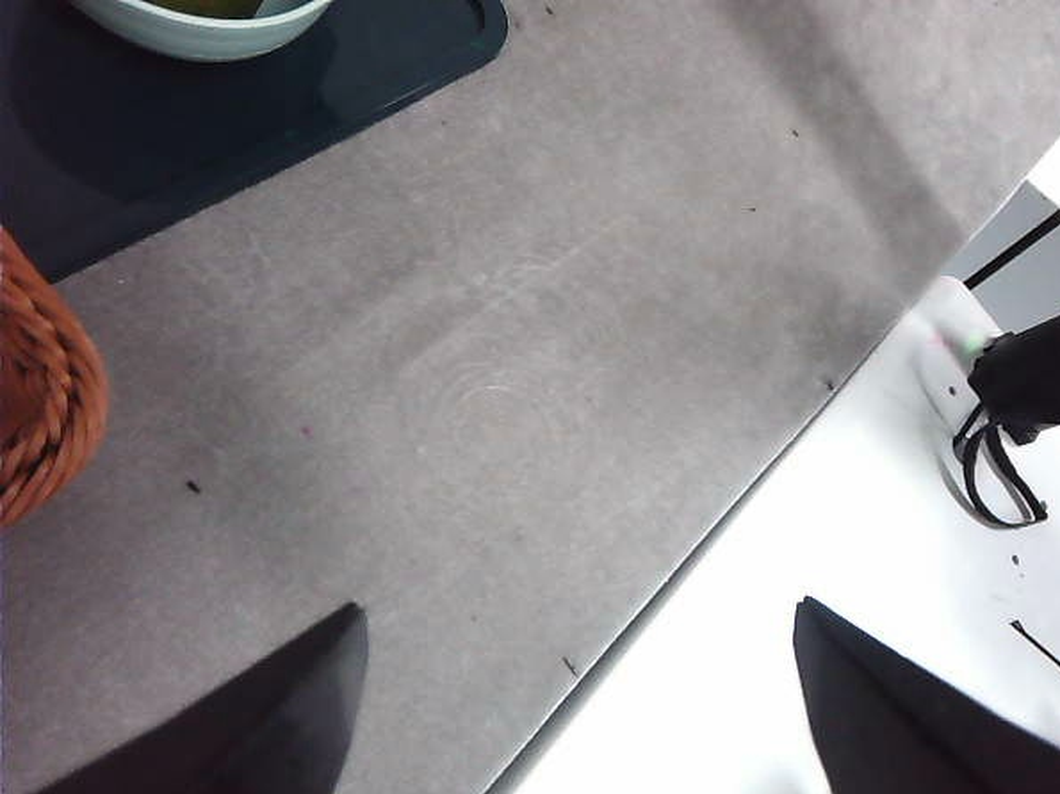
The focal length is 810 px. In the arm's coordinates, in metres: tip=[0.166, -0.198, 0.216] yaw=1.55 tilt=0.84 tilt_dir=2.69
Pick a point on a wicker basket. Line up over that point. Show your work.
Wicker basket: at (54, 381)
Going straight down, the gripper lands at: (353, 703)
Gap right in the image ~ -0.099 m
Gap up in the image ~ 0.076 m
Image right, in the arm's axes = (cos(yaw), sin(yaw)) = (cos(1.55), sin(1.55)) = (0.021, 1.000)
Image up, in the arm's axes = (-sin(yaw), cos(yaw)) = (-1.000, 0.021)
Move = gap right * image right + gap up * image up = -0.099 * (0.021, 1.000) + 0.076 * (-1.000, 0.021) = (-0.078, -0.097) m
New position = tip + move = (0.166, -0.198) + (-0.078, -0.097) = (0.088, -0.295) m
Length of the move = sqrt((-0.078)**2 + (-0.097)**2) = 0.124 m
Lined up before the move (within 0.02 m)? 0.124 >= 0.02, so no
